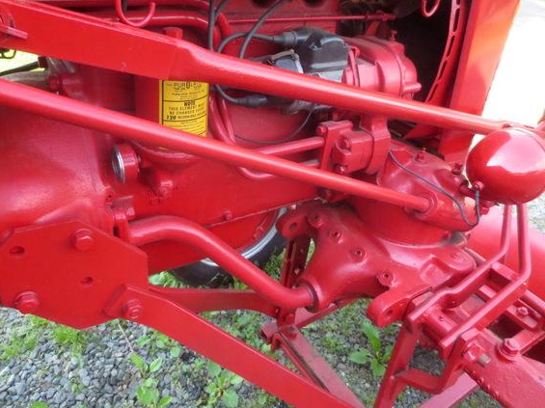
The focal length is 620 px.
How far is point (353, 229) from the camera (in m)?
1.429
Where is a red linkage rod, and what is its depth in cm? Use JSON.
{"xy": [197, 65], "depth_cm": 97.8}
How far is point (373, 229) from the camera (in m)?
1.418
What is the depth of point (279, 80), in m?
1.032
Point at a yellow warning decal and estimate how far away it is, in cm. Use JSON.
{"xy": [184, 106], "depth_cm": 109.6}
